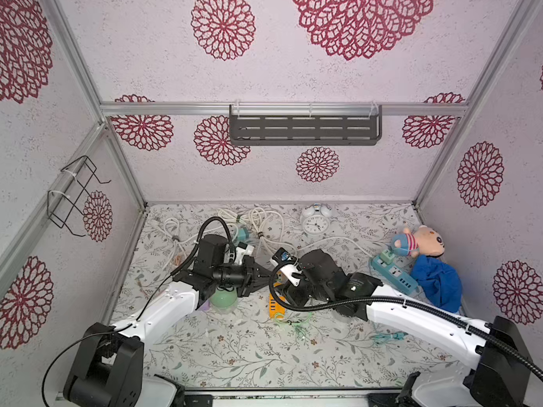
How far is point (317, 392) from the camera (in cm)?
79.5
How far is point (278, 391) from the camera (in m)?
0.786
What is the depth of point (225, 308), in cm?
89.7
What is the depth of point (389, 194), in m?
1.267
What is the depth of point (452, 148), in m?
1.044
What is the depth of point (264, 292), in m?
0.975
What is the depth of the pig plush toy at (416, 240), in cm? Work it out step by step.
Actual size ≈ 17.5 cm
Endpoints: (390, 240), (443, 240)
Size in pixels = 443 - 390 = 53 px
Focal length ≈ 290 px
Depth = focal length × actual size / size in pixels = 290 × 17.5 / 53 = 95.8 cm
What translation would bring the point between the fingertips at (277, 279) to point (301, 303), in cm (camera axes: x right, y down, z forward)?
5.6, 4.5, -7.5
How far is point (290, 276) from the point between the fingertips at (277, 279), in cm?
10.8
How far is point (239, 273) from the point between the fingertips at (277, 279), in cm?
11.4
